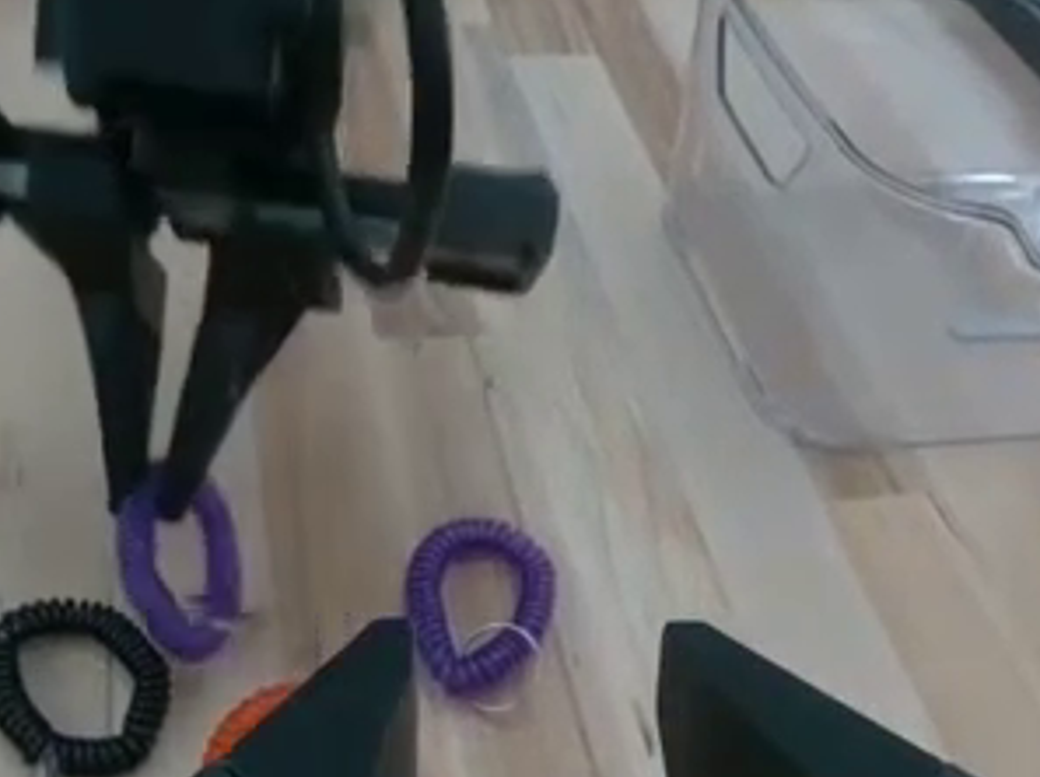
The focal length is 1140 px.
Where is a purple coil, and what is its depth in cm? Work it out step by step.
Position in the image: (470, 673)
Edges: (407, 607), (551, 607)
Size in the image = 551 - 407 = 144 px
Actual size: about 4.0 cm
Distance = focal length * actual size / size in the image = 1140 * 4.0 / 144 = 31.7 cm
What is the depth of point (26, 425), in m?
0.345
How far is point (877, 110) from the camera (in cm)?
51.5
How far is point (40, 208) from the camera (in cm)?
26.5
